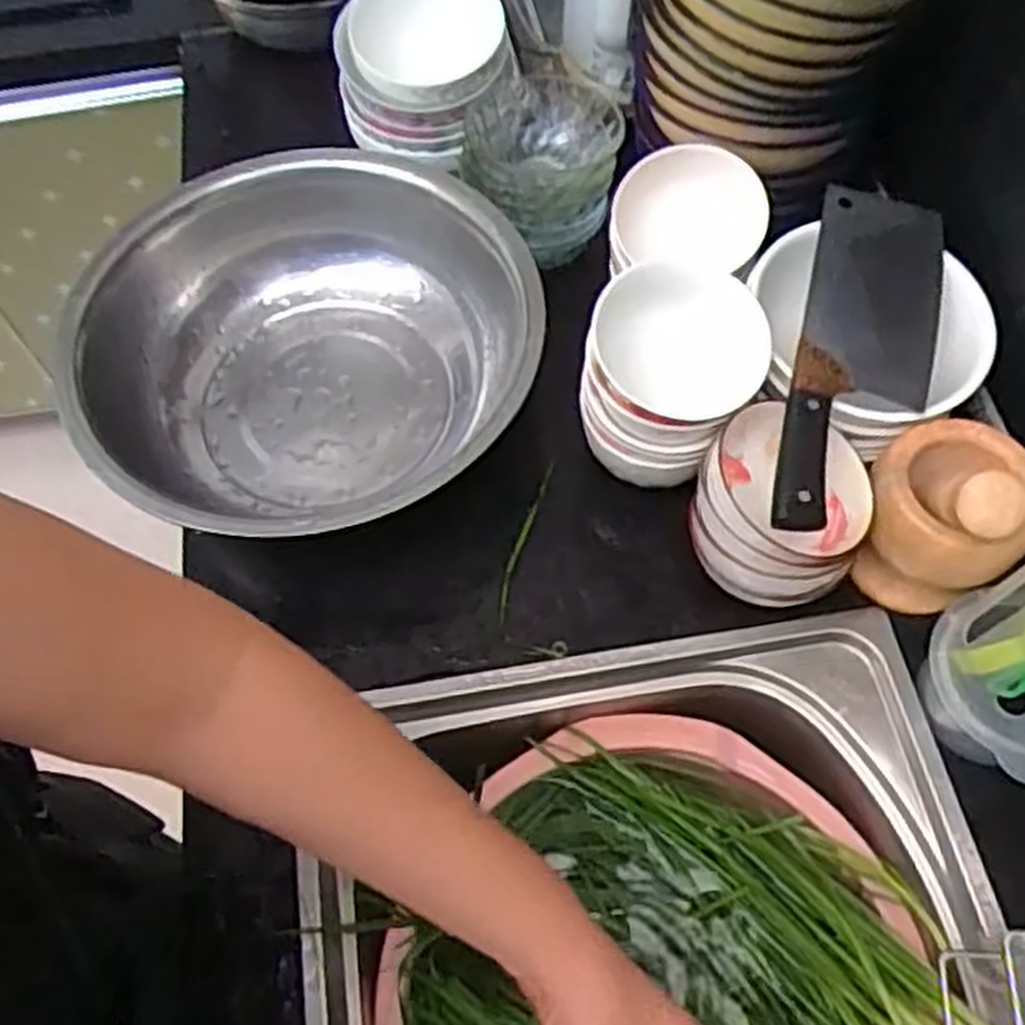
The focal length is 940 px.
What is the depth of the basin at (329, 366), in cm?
70.5
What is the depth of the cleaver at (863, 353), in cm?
61.5
